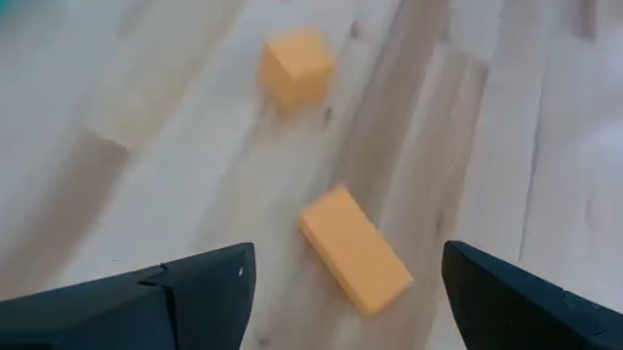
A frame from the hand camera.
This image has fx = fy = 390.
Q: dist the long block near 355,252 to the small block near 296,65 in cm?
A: 10.6 cm
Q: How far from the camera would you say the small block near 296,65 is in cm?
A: 21.6 cm
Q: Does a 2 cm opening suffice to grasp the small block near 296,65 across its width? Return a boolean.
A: false
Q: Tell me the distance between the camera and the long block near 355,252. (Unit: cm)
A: 19.8 cm
